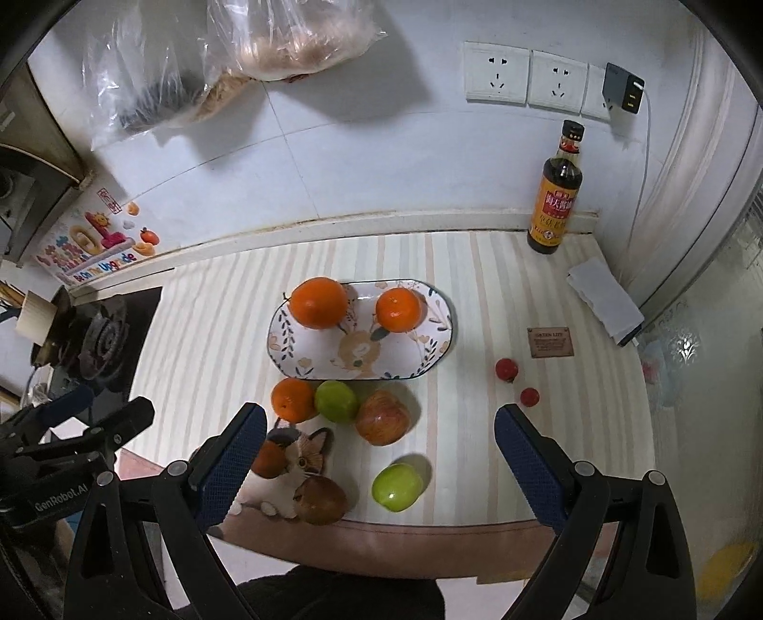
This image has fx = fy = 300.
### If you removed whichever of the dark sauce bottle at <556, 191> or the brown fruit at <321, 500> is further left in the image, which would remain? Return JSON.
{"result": "the dark sauce bottle"}

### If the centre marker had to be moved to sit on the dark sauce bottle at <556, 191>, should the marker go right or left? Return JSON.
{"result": "right"}

